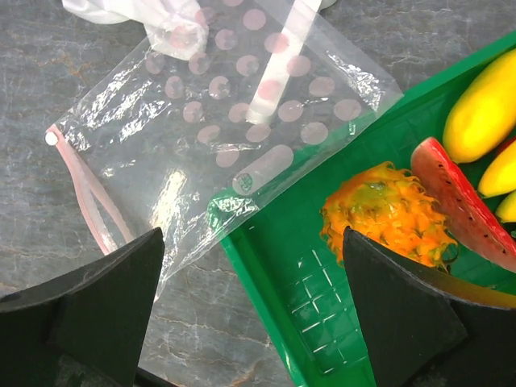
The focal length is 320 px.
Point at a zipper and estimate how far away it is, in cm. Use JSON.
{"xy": [93, 201], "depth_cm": 38.4}
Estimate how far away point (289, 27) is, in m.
0.35
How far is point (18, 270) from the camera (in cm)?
38.8
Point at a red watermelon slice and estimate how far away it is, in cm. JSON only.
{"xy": [459, 197], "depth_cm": 29.2}
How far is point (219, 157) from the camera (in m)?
0.35
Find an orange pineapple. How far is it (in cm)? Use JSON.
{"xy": [387, 211], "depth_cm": 25.2}
